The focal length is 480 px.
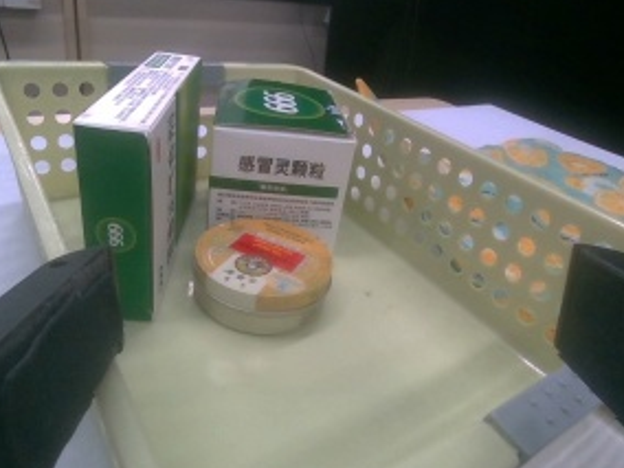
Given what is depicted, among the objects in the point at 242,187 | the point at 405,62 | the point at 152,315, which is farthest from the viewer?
the point at 405,62

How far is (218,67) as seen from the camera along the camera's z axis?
326mm

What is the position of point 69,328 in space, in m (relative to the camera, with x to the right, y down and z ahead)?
(-0.036, 0.014, 0.070)

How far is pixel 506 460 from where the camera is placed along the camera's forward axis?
9.6 centimetres

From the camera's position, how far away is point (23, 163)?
15.9cm

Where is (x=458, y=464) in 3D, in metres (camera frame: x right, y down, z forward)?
(0.028, 0.044, 0.092)

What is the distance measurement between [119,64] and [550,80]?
1026 mm

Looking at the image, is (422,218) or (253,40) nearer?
(422,218)

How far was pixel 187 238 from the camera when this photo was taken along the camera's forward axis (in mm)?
284

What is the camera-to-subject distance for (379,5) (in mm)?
1464

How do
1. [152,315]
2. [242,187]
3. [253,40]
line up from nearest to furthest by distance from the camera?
[152,315], [242,187], [253,40]

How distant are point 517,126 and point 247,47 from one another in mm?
1293

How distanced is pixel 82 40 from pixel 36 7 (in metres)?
0.169

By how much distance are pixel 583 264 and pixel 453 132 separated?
487 mm

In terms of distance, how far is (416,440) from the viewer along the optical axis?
0.636 ft

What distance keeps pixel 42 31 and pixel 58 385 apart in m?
1.492

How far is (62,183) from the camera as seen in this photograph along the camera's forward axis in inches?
11.57

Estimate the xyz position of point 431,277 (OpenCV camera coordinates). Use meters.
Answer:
(0.071, 0.026, 0.286)

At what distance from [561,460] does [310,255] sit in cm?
14.1

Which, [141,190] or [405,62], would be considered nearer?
[141,190]

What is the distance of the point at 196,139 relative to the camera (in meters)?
0.304

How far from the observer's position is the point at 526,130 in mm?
603

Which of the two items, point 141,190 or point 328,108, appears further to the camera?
point 328,108
